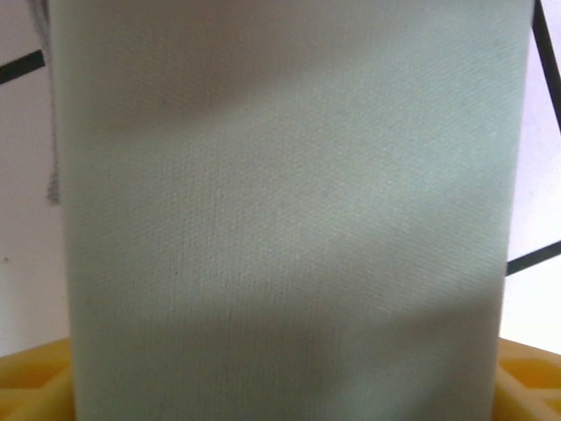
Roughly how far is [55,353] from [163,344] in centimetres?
3.4

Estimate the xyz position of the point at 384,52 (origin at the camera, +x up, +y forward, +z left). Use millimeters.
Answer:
(24, 52, -16)

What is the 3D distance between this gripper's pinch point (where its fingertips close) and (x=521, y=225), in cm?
7.4

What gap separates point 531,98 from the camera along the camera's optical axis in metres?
0.09

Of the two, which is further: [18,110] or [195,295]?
[18,110]

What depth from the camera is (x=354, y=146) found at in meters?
0.05

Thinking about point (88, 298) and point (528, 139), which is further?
point (528, 139)

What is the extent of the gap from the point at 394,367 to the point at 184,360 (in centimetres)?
3.5

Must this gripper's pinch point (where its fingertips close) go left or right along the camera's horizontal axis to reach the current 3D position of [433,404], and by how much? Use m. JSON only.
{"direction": "right", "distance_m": 0.025}

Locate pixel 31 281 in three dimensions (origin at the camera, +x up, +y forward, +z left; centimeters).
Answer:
(-1.9, 9.4, 6.8)

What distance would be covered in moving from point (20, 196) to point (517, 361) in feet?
0.41

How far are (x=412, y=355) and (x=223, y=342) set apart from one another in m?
0.03

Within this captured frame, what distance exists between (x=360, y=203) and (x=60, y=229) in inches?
3.20

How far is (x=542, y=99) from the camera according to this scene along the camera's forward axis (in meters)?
0.09

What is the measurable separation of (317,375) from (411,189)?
34 mm

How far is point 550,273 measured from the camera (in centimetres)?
9.9

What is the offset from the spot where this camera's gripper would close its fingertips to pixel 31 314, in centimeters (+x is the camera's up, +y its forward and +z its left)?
(0.6, 0.2, 7.1)

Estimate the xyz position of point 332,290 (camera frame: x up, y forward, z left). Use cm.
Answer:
(-1.3, 5.6, -0.9)

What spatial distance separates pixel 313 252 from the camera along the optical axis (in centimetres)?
5.5

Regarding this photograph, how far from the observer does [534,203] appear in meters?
0.10

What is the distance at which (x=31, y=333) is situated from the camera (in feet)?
0.32

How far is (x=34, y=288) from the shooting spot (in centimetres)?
9.5

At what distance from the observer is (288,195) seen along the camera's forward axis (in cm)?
5.4

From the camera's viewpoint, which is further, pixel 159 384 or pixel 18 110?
pixel 18 110
